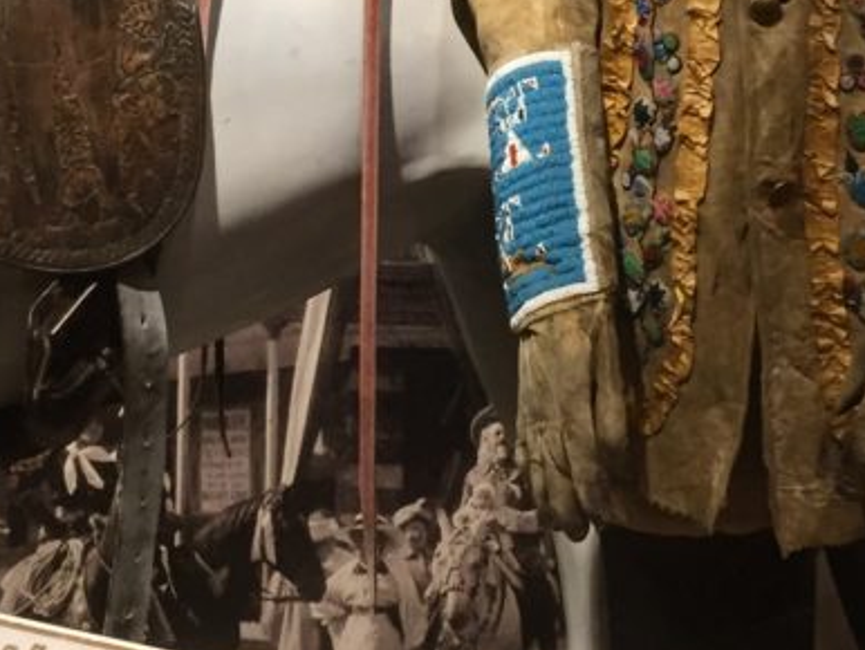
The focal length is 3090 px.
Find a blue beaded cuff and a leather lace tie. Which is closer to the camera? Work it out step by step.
Blue beaded cuff: at (538, 184), depth: about 212.1 cm
Leather lace tie: at (364, 68), depth: about 254.7 cm
Compare the depths: 212.1 < 254.7
Closer to the camera: blue beaded cuff
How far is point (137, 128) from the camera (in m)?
2.473
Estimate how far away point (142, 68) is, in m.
2.474
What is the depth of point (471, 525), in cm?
290.4
